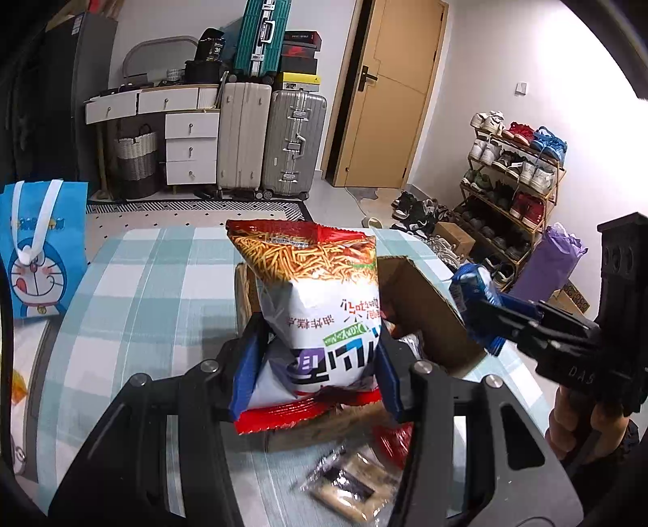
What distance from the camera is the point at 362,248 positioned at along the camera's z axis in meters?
0.109

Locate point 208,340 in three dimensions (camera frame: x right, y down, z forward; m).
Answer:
(-0.165, 0.131, 0.343)

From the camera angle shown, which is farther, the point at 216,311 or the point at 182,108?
the point at 182,108

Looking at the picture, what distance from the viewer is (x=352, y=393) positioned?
3.93 inches

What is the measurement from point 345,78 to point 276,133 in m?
1.242

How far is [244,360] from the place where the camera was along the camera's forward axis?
0.080m

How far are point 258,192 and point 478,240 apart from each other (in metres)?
2.133

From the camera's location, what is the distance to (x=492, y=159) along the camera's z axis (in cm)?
171.3

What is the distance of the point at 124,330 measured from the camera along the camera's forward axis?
30.9cm

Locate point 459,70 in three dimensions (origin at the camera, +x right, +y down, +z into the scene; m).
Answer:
(1.831, -2.356, 2.132)

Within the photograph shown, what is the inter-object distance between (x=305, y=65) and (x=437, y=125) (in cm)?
204.3

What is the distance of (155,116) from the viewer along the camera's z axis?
1.576 metres

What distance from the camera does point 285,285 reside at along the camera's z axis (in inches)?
3.62

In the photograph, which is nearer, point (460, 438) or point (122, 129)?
point (460, 438)

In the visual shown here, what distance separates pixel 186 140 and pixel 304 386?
2185 millimetres

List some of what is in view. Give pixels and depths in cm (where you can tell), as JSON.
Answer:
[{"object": "shoe rack", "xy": [514, 191], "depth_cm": 161.0}, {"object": "white-and-red noodle-snack bag", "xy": [316, 300], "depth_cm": 9.3}, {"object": "blue cartoon bag", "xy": [39, 260]}, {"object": "open cardboard box", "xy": [421, 312], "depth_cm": 34.8}]

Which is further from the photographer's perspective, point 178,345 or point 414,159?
point 414,159

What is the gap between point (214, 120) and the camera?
169.1 cm
